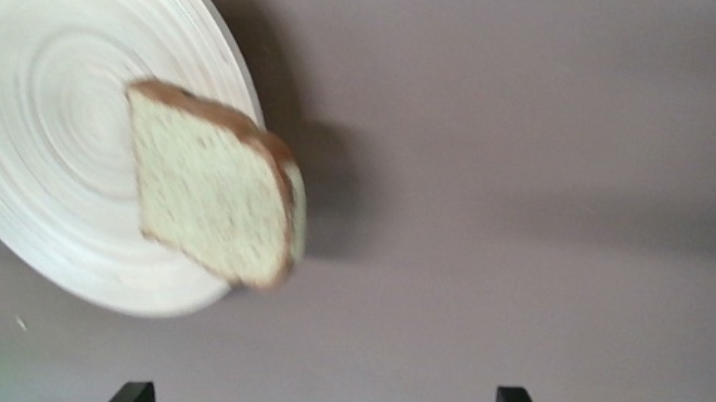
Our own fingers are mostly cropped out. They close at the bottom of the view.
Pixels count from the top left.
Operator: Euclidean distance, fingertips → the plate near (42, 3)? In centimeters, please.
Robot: 35.1 cm from the fingertips.
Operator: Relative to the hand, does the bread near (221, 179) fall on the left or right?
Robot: Pretty sure it's left.
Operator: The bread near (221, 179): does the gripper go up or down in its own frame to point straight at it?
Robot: Move the gripper up.
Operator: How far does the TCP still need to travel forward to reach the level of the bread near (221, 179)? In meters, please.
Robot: Estimated 0.181 m.
